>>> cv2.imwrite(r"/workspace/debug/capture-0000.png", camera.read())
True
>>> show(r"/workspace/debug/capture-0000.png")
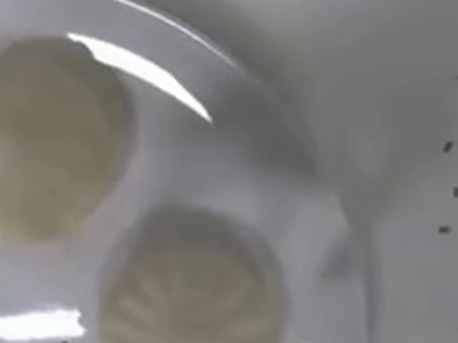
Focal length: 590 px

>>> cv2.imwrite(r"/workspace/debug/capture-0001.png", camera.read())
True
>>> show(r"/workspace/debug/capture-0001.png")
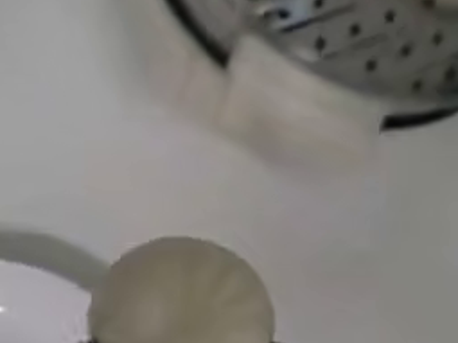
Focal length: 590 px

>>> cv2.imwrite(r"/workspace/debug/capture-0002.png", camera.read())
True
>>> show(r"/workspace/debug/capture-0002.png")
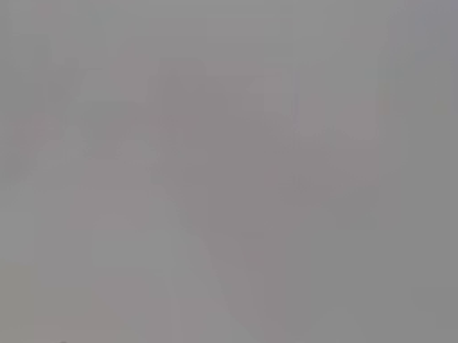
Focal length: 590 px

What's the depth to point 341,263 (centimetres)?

44

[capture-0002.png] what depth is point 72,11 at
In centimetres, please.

53

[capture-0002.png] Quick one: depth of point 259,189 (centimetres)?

47

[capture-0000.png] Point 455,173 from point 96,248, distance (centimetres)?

18

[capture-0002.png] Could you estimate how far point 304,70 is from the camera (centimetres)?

45

